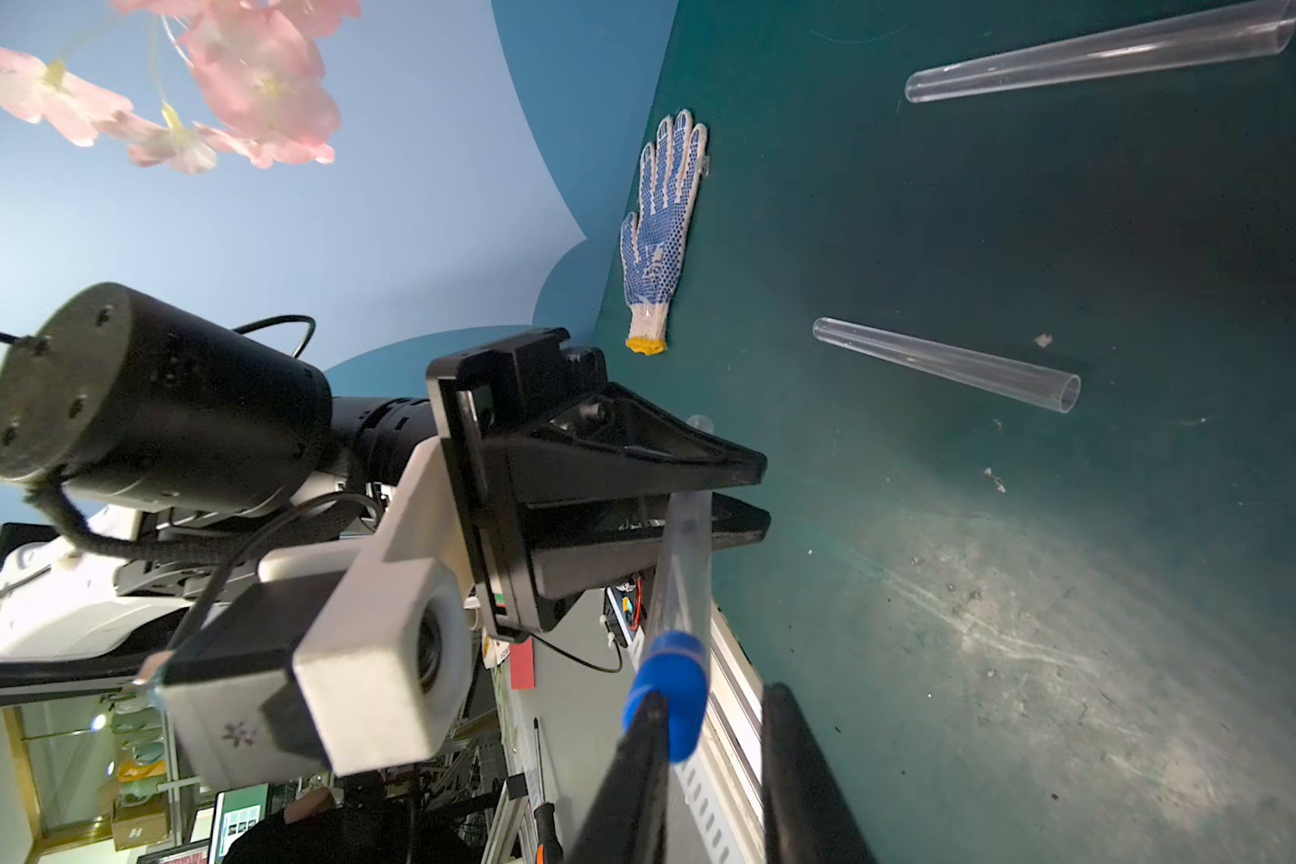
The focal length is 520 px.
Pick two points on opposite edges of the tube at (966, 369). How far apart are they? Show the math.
Physical size ~ 14.9 cm
Edges: (812, 334), (1078, 395)
Apparent size = sqrt((1078 - 812)**2 + (395 - 334)**2) = 273 px
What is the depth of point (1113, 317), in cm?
20.1
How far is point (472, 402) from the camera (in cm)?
16.8
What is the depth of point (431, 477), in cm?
15.9
